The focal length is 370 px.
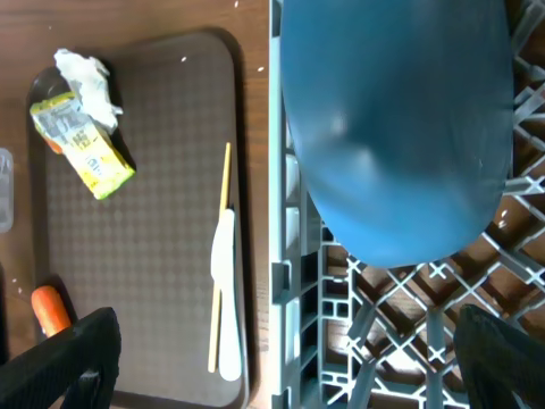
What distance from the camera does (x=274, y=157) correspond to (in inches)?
10.22

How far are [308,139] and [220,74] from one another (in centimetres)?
27.4

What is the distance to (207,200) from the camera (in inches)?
15.50

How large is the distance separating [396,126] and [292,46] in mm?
51

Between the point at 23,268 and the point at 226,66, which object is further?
the point at 23,268

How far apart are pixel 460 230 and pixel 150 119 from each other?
357 millimetres

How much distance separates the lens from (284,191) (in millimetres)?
267

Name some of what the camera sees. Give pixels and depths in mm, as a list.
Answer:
- large blue plate (396,126): 135 mm

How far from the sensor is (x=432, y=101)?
13.6cm

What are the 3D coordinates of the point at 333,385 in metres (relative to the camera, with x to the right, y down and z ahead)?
(0.056, 0.167, 0.336)

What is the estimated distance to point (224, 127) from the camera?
384 millimetres

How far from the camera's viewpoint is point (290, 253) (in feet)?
0.907

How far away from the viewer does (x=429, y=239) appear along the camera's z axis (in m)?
0.160

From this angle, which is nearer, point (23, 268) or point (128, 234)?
point (128, 234)

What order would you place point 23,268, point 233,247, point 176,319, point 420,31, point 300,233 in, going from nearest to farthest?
point 420,31
point 300,233
point 233,247
point 176,319
point 23,268

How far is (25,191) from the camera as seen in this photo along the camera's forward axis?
0.504 meters

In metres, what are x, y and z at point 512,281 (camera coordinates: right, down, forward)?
(0.193, 0.062, 0.286)

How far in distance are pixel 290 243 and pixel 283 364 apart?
0.287 ft
